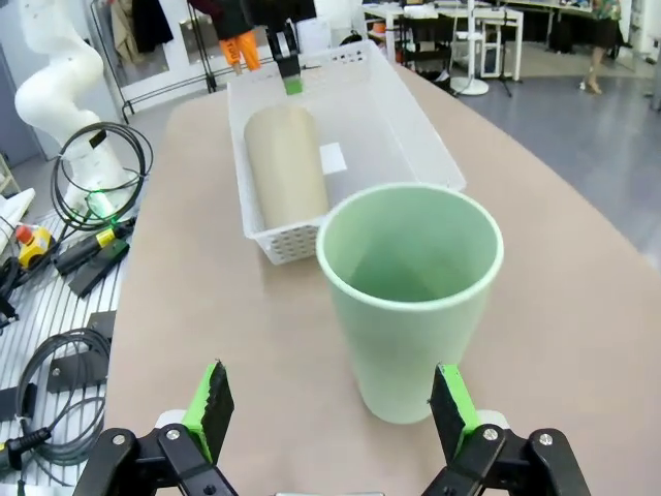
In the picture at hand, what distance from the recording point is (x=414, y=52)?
2465 millimetres

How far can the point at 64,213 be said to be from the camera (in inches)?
25.43

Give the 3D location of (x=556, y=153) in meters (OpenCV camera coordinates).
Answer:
(1.436, -0.685, 2.030)

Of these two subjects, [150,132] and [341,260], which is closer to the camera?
[341,260]

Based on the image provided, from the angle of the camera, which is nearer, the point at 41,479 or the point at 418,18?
the point at 41,479

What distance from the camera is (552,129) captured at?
223.9 centimetres

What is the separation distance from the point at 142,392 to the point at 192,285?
13.2 centimetres

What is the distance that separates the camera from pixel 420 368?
182 mm

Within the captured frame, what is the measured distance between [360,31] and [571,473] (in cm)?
396.1

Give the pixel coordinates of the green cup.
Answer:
[411, 296]

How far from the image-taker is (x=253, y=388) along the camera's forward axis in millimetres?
297

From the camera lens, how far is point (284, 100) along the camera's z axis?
1.639 ft

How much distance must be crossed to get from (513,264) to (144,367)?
0.381 meters

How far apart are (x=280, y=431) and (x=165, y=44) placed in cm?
409.8

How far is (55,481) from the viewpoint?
1.163 ft

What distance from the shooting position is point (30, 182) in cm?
306.9

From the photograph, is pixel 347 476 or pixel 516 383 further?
pixel 516 383

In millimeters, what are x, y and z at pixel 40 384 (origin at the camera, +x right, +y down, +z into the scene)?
(-488, 208, 471)
